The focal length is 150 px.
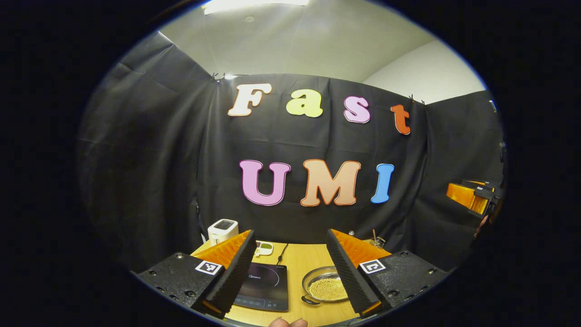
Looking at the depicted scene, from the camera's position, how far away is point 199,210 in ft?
2.651

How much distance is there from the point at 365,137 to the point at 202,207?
46.26 inches

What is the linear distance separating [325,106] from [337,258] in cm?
89.3

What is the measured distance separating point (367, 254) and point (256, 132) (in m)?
0.845

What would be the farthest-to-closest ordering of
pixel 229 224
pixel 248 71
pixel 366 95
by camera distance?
pixel 248 71, pixel 366 95, pixel 229 224

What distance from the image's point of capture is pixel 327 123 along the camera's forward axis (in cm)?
80.7

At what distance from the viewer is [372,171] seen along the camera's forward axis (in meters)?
0.791

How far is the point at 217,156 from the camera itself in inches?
32.59

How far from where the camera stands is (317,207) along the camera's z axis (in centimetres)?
80.3

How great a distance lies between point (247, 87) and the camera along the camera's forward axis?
0.840 meters

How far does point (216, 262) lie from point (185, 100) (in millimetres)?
1011

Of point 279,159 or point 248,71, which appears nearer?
point 279,159

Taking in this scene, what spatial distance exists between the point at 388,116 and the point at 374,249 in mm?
1035

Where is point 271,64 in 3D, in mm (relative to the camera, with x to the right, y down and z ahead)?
(-220, -1283, 1238)

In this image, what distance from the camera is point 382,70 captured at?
1.189 m

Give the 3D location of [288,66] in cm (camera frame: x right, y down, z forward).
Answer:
(-3.3, -130.1, 129.6)

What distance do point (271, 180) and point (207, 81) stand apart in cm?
97.6

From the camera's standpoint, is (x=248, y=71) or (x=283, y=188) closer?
(x=283, y=188)

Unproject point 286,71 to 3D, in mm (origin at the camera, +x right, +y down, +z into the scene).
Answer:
(-61, -1268, 1369)

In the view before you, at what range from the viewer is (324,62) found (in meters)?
1.249

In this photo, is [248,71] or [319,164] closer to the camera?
[319,164]

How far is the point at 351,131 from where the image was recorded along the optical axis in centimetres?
80.2

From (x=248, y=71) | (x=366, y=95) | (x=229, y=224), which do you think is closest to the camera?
(x=229, y=224)
